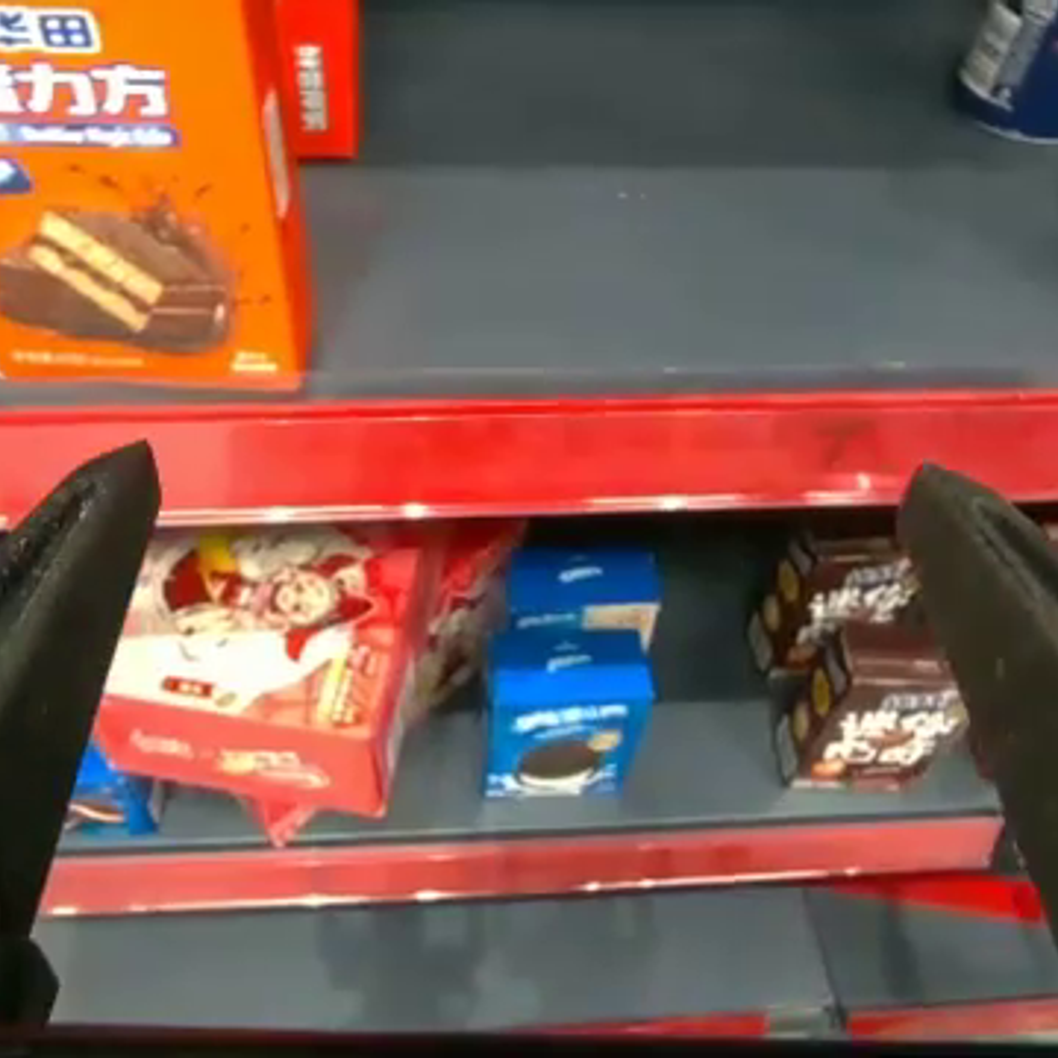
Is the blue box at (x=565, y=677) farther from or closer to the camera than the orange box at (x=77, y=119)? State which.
farther
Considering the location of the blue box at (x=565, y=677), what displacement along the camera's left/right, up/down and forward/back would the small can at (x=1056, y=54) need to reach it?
17.9 cm to the left, 28.0 cm down and 18.4 cm forward
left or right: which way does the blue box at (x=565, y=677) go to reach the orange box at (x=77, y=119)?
left
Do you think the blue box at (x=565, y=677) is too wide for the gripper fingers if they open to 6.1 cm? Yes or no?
yes
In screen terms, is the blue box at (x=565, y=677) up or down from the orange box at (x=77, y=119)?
down
